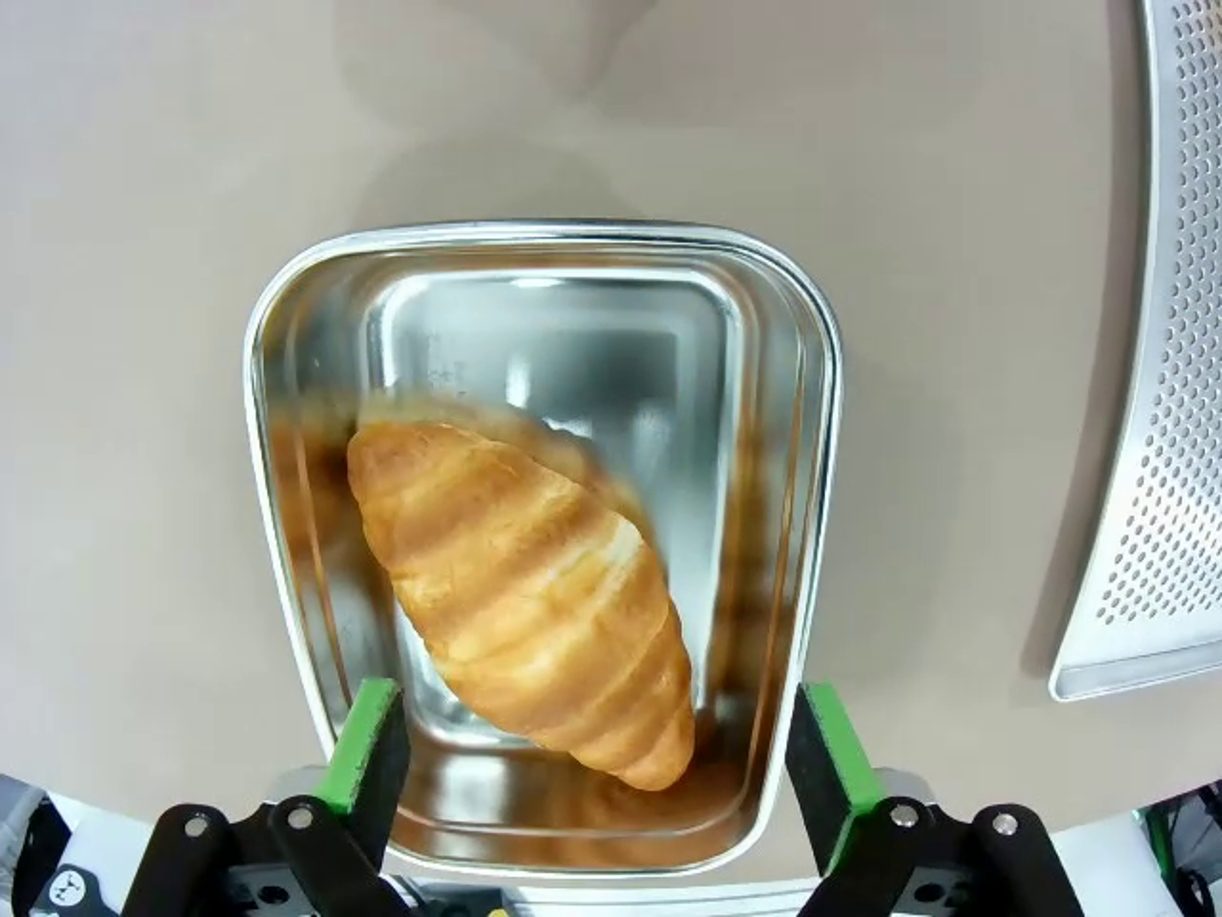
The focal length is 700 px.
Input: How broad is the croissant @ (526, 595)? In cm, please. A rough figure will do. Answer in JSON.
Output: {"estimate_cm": 7}
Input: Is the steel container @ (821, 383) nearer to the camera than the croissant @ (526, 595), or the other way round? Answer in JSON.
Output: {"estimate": "steel container"}
